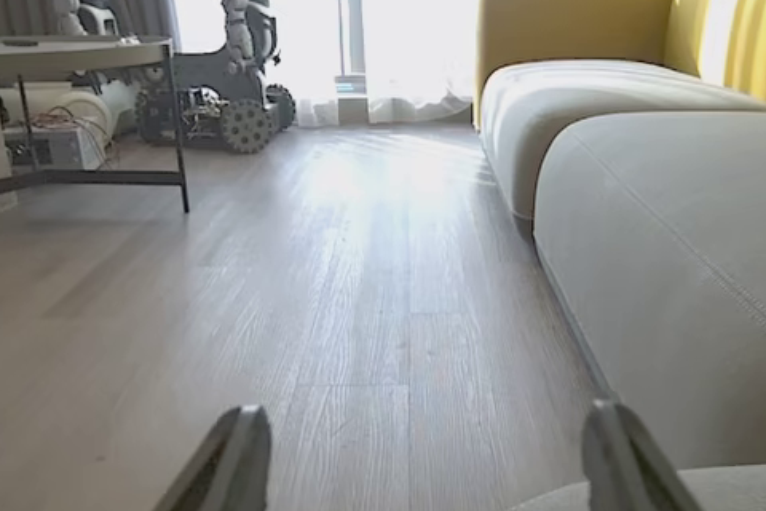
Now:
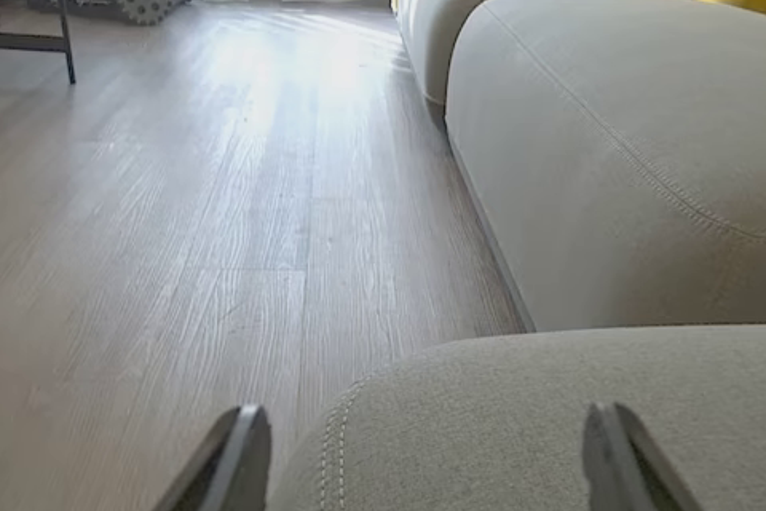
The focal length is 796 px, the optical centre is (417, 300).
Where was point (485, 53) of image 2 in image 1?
[573, 179]
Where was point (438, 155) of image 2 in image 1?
[527, 267]
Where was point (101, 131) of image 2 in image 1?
[213, 257]
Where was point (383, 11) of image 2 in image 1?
[466, 128]
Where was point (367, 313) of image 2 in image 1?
[471, 428]
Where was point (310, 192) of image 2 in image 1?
[408, 309]
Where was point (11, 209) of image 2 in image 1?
[138, 334]
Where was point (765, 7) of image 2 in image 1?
out of view
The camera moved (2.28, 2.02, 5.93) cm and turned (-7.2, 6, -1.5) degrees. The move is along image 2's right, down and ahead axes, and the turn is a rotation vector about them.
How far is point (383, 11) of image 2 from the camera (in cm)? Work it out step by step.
Match in image 1: (466, 128)
Lens distortion: small
Corrected for the turn = (466, 128) rotated by (7.2, -6, 1.5) degrees = (389, 20)
Disparity in y = 20 − 11 = 9 px, too small to triangulate
Estimated depth ≈ 349.3 cm
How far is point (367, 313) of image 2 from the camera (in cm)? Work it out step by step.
Match in image 1: (471, 428)
Lens distortion: small
Corrected for the turn = (471, 428) rotated by (7.2, -6, 1.5) degrees = (385, 327)
Disparity in x = 385 − 367 = 18 px
Pixels from centre = 385 − 417 = -32 px
Depth = (focal length × move right − pixels from centre × move ahead) ÷ disparity = (796 × 2.28 − (-32) × 5.93) ÷ 18 = (1814.88 − (-189.76)) ÷ 18 = 2004.64 ÷ 18 = 111.4 cm
